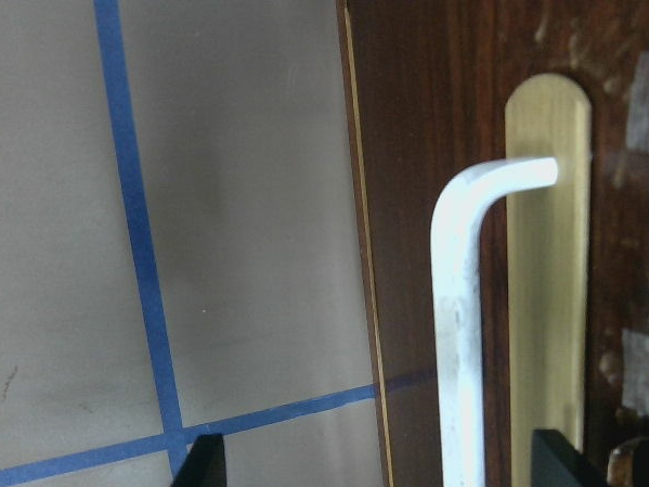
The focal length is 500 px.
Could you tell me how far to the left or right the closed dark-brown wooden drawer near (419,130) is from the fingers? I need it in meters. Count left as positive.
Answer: -0.021
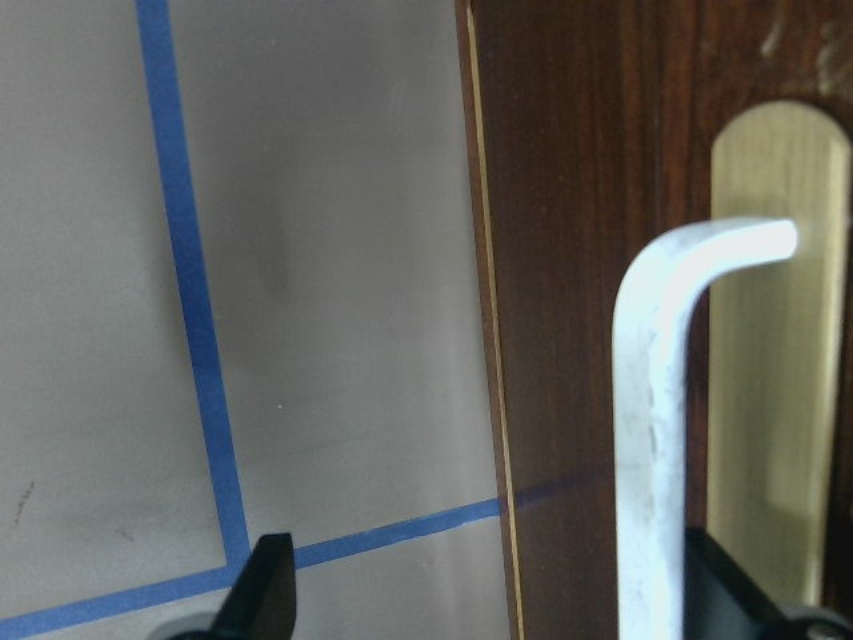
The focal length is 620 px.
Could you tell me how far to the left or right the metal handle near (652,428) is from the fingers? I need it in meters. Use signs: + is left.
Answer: -0.029
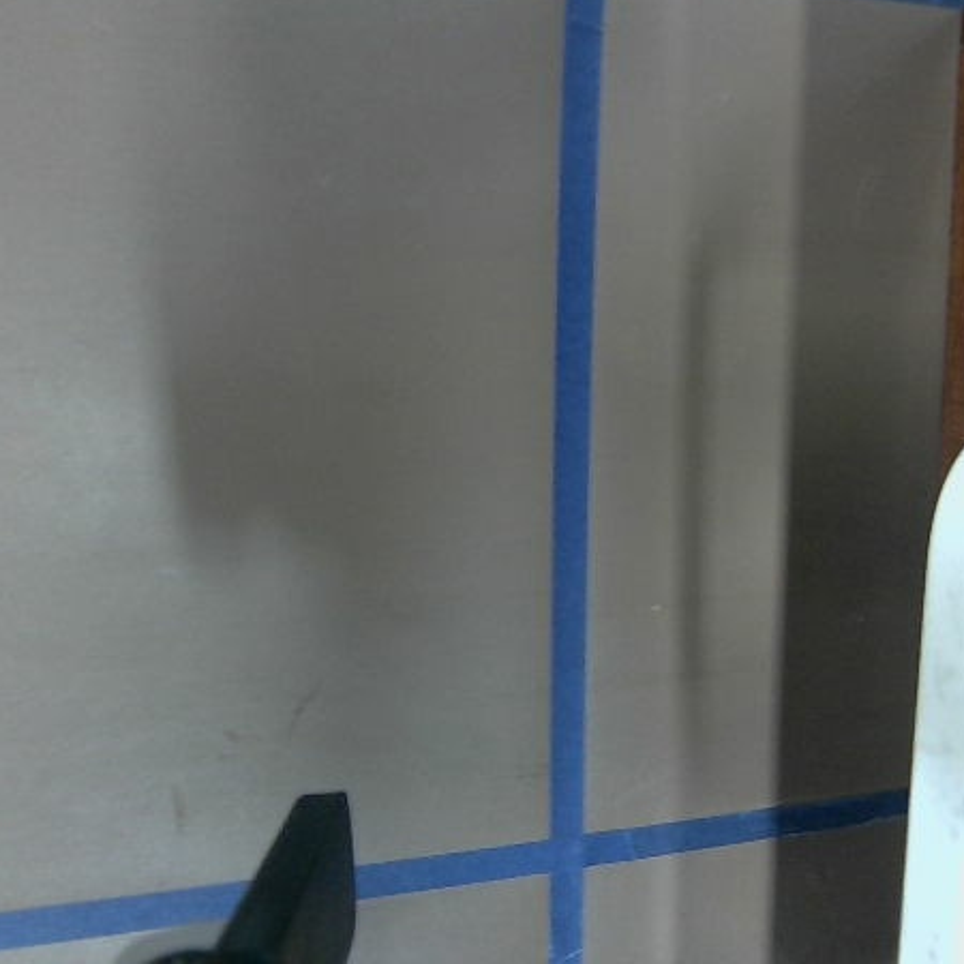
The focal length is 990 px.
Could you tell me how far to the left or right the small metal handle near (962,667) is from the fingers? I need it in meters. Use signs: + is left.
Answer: -0.039
